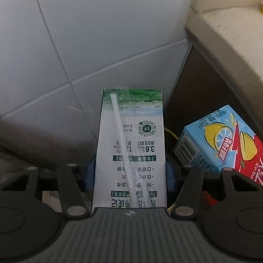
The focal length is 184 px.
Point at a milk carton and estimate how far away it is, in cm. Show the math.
Location: (131, 152)
Edges: (97, 149), (164, 147)
Size in pixels = sqrt((164 - 97)**2 + (149 - 147)**2) = 67 px
True size ~ 4.9 cm
Distance = focal length * true size / size in pixels = 184 * 4.9 / 67 = 13.5 cm
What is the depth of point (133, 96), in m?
0.16
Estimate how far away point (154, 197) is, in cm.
11.0
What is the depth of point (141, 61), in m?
0.27
